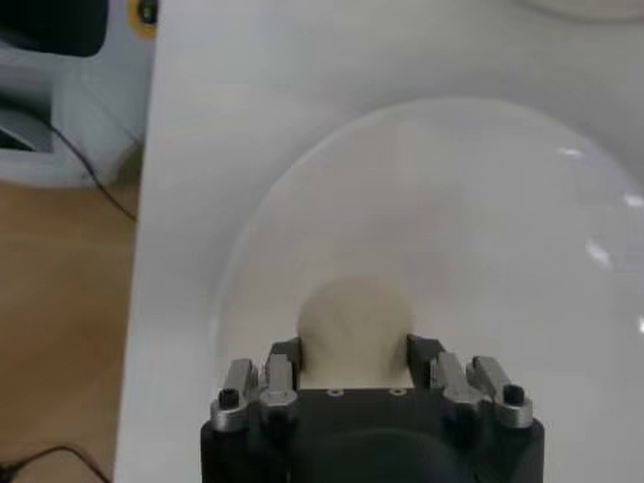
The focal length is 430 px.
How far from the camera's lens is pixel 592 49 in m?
0.291

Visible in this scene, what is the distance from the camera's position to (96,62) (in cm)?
75.3

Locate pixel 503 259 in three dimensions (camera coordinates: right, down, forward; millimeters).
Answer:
(121, 12, 284)

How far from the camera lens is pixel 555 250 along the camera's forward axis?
285mm

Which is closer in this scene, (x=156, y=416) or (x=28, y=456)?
(x=156, y=416)

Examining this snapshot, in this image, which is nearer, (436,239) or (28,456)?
(436,239)

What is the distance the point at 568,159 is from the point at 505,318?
0.365 ft

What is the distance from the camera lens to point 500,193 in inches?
10.98

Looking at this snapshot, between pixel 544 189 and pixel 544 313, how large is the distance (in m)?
0.083

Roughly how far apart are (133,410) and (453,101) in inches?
10.98

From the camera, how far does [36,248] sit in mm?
996

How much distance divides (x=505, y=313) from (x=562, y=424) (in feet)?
0.295

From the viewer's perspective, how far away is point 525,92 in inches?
11.36

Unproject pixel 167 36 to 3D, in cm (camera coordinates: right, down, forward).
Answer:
(-9.6, -12.8, 27.4)

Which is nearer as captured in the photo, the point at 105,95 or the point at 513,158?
the point at 513,158

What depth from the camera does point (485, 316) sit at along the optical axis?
28.6cm

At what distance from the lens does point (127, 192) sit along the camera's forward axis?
39.50 inches

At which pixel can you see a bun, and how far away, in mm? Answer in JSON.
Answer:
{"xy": [353, 323], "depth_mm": 231}
